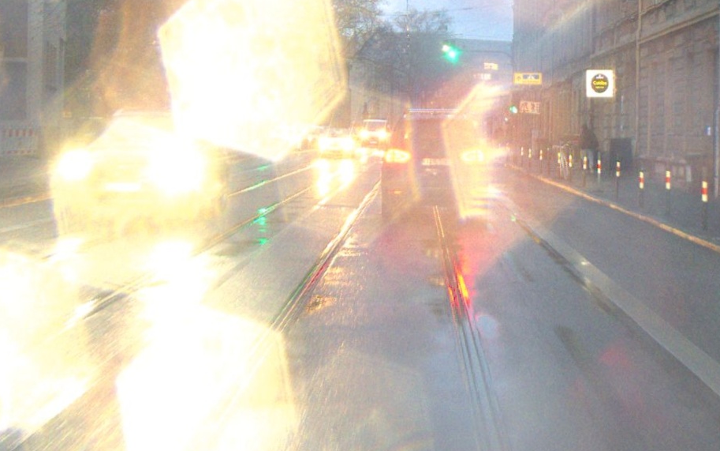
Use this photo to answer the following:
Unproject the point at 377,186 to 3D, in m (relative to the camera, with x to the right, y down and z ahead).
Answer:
(0.29, -0.62, 20.88)

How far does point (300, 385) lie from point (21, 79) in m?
40.1

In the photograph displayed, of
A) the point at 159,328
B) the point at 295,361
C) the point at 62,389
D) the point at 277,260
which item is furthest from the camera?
the point at 277,260

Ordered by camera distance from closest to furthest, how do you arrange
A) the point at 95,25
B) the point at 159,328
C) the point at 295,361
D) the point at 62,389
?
the point at 62,389 → the point at 295,361 → the point at 159,328 → the point at 95,25

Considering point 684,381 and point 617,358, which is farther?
point 617,358

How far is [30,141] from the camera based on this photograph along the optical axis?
44.9 meters

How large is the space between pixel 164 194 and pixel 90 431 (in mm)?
13339

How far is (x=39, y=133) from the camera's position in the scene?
45.3 metres

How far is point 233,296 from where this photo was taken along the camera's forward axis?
1146 centimetres

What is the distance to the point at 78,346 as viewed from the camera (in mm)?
8738

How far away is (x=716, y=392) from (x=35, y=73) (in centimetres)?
4098

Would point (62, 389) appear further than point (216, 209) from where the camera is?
No

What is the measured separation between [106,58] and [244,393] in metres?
75.4

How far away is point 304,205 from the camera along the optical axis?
69.2 ft

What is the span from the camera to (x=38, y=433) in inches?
255

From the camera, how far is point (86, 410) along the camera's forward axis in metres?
6.93

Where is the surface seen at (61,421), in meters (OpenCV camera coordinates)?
(-1.51, 0.94, 6.72)

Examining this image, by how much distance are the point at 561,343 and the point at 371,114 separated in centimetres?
1204

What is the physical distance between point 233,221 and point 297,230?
174 centimetres

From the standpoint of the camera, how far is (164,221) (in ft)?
64.4

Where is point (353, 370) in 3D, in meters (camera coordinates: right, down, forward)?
(-0.04, 0.86, 8.13)

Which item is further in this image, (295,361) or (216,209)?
(216,209)

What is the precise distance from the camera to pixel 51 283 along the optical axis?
40.7 feet
